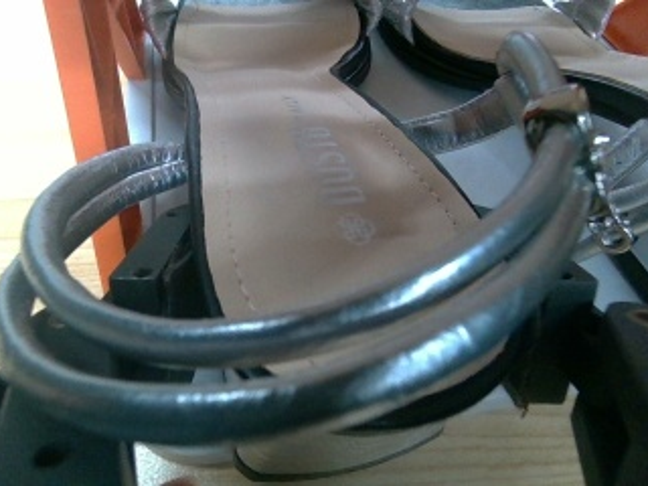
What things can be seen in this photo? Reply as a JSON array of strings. ["silver strappy sandals", "orange frame parts", "black gripper parts", "light wood-grain surface"]
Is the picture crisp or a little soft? A little soft and grainy.
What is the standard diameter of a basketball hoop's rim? 18 inches (about 46 cm).
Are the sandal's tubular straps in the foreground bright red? No, they're metallic silver-grey.
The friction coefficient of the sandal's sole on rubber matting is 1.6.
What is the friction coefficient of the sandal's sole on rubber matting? The sole's friction coefficient on rubber matting is 1.6.
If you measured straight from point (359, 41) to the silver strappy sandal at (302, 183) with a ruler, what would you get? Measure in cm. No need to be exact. 12
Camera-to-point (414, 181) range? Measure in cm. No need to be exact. 9
